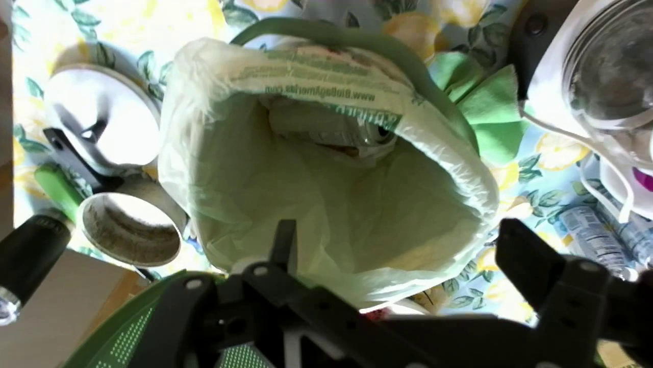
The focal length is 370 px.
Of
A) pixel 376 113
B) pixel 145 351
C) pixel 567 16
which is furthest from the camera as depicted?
pixel 567 16

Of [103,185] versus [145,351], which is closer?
[145,351]

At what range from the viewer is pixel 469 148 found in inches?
12.49

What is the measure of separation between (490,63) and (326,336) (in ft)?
1.492

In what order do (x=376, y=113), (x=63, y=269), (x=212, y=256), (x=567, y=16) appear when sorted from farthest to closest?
(x=63, y=269) > (x=567, y=16) > (x=212, y=256) > (x=376, y=113)

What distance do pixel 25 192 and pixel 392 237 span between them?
2.113 ft

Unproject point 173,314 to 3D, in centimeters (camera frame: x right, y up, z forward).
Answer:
(-4.0, -3.2, 9.5)

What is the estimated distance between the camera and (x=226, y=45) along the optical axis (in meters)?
0.285

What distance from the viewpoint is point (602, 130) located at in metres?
0.418

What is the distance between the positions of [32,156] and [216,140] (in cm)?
47.4

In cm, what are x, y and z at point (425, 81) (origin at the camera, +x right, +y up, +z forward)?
(9.9, 10.8, 38.5)

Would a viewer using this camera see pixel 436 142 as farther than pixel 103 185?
No

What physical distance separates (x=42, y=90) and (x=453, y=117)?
54.5cm

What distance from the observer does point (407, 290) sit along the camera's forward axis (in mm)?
363

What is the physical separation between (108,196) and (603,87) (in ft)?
2.258

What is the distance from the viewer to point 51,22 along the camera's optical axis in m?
0.461

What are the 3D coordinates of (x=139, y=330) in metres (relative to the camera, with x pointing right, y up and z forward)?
(-0.143, -0.108, 0.282)

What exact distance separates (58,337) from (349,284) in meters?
1.455

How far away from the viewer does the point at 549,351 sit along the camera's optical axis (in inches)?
2.89

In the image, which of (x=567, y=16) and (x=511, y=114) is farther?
(x=511, y=114)

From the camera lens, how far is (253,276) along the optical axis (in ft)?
0.368

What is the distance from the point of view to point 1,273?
0.565m

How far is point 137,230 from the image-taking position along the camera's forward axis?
680mm
